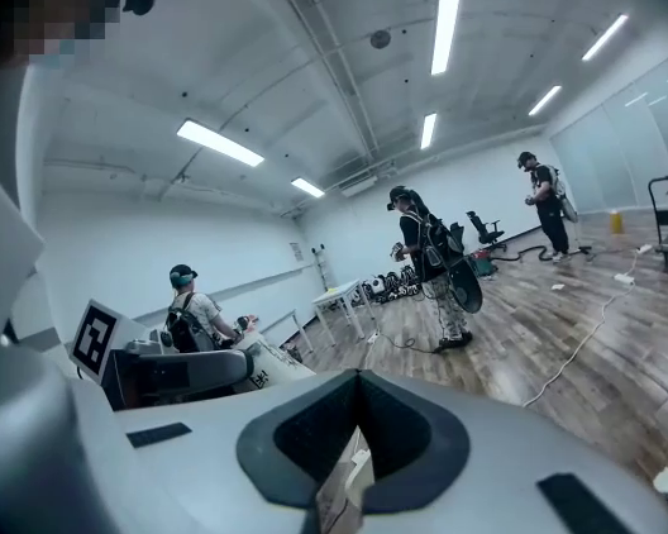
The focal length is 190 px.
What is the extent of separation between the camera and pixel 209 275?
9.730 feet

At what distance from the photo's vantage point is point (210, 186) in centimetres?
328.8

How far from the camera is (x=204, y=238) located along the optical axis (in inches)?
121.78

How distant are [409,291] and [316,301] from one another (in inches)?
80.82

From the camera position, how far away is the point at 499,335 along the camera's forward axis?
1.281 meters

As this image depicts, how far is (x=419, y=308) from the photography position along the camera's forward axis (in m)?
2.886

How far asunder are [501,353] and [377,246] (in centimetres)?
454.4

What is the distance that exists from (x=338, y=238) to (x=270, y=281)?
2546 mm

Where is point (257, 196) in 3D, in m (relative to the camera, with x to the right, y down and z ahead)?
(-1.835, -1.673, 4.349)

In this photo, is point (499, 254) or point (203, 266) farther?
point (499, 254)

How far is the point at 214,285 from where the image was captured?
2995 mm

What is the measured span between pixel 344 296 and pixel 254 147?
115.37 inches

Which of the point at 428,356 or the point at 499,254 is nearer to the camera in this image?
the point at 428,356

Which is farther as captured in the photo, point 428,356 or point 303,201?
point 303,201

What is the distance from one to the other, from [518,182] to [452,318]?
215.31 inches

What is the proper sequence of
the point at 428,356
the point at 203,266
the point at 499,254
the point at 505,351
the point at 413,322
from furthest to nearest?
the point at 499,254
the point at 203,266
the point at 413,322
the point at 428,356
the point at 505,351

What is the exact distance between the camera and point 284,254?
5034 millimetres

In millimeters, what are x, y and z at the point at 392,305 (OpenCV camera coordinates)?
(1181, 777, 3670)

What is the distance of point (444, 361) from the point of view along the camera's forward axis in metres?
1.394

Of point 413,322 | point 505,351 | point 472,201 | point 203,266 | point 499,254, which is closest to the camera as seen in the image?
point 505,351

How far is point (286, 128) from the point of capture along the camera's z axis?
2.843 meters

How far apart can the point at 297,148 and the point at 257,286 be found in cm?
288.4

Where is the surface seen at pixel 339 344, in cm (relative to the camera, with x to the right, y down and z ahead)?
(7.6, 122.0, 285.2)
